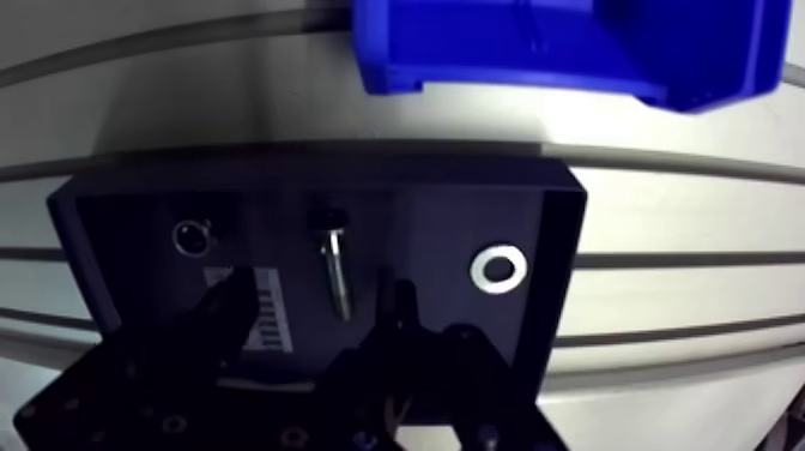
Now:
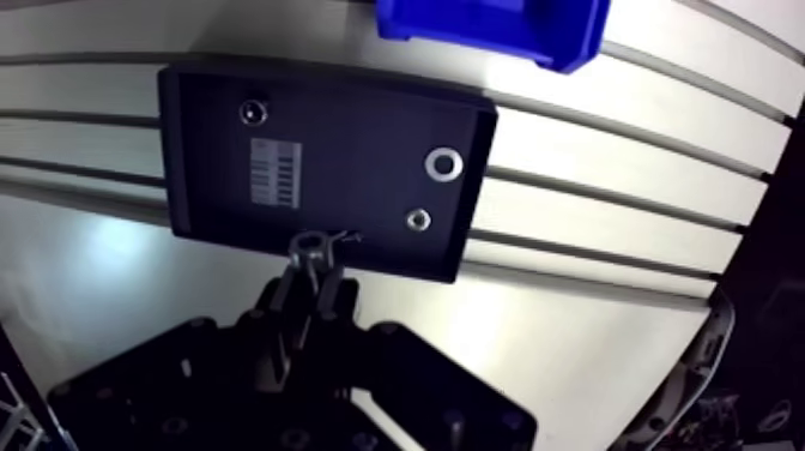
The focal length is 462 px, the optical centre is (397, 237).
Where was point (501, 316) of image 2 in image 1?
[585, 427]
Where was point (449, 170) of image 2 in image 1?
[508, 276]
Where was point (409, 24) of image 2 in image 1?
[416, 63]
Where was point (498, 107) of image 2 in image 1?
[574, 169]
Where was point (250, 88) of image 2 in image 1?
[183, 203]
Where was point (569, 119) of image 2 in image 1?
[668, 167]
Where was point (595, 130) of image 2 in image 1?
[703, 177]
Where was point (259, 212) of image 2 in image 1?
[240, 360]
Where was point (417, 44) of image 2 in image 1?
[434, 94]
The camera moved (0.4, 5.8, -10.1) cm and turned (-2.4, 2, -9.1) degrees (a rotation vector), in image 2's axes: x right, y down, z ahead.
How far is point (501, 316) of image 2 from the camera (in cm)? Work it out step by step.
In image 1: (585, 427)
Lens distortion: too large to triangulate
Depth ≈ 35.4 cm
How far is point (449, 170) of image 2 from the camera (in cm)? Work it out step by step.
In image 1: (508, 276)
Lens distortion: small
With the camera's turn undone = (508, 276) rotated by (2.4, -2, 9.1) degrees = (485, 272)
Shift in y = 272 − 170 = 102 px
Pixels from centre = 272 − 237 = 35 px
Depth = (focal length × move down − pixels from centre × move ahead) / shift = (462 × 5.8 − 35 × (-10.1)) / 102 = (2679.6 − (-353.5)) / 102 = 3033.1 / 102 = 29.7 cm
